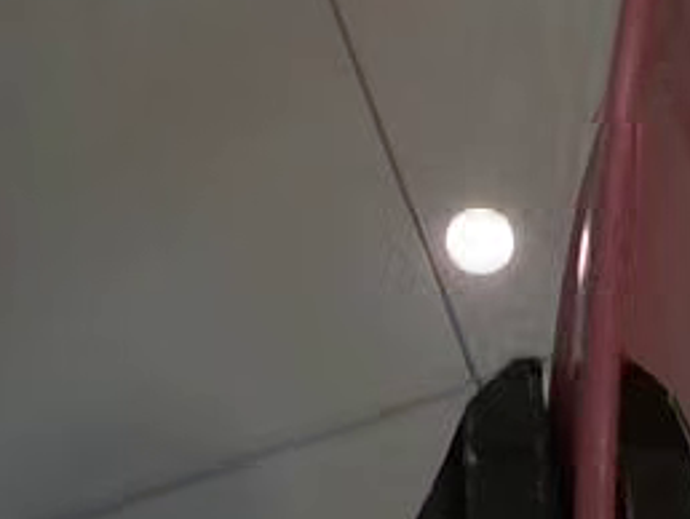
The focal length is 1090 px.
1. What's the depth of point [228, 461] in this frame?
775 millimeters
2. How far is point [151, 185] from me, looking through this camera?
873 millimeters
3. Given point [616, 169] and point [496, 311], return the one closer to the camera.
point [616, 169]
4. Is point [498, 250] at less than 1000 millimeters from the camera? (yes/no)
yes
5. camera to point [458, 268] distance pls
817 millimeters
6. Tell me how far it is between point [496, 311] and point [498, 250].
51 millimeters
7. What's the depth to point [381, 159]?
863 millimeters
